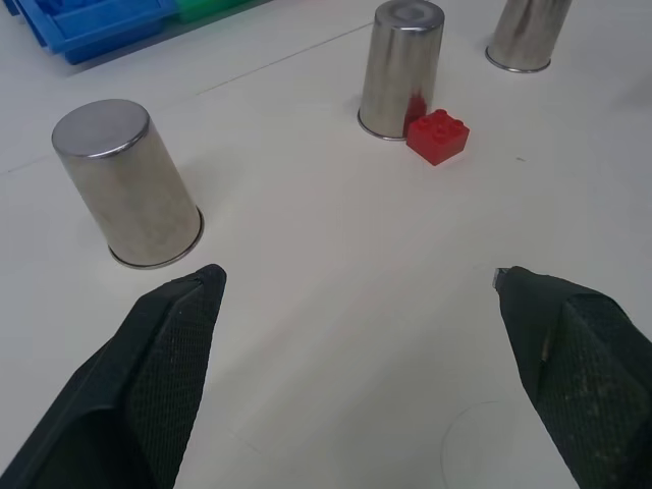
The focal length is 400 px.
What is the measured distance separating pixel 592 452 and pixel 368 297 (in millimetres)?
156

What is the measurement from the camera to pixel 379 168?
28.5 cm

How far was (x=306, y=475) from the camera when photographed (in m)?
0.167

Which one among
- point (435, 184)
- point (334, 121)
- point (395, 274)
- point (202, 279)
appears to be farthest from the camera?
point (334, 121)

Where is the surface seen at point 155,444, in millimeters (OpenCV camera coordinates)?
(-27, 32, 64)

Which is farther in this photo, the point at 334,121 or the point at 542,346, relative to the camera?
the point at 334,121

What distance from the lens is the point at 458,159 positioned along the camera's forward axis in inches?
11.37

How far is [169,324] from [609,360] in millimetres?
72

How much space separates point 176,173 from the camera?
0.741 ft

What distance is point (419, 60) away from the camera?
0.855 ft

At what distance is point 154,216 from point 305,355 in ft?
0.363

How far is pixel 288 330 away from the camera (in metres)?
0.212

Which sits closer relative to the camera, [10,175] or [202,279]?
[202,279]

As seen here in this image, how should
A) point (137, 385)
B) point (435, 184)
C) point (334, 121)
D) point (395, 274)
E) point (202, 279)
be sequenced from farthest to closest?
point (334, 121) → point (435, 184) → point (395, 274) → point (202, 279) → point (137, 385)

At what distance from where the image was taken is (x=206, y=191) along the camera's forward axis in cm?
27.6

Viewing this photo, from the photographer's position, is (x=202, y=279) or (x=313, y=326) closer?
(x=202, y=279)

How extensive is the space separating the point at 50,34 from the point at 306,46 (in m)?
0.223

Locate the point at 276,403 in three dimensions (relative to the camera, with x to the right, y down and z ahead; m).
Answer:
(-0.023, 0.073, 0.186)

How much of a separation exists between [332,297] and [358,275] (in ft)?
0.068

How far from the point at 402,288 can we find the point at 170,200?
138 millimetres

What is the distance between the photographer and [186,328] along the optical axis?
77mm

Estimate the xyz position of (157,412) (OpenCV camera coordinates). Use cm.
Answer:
(-2.7, 2.7, 6.5)

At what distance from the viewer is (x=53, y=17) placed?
0.342 m
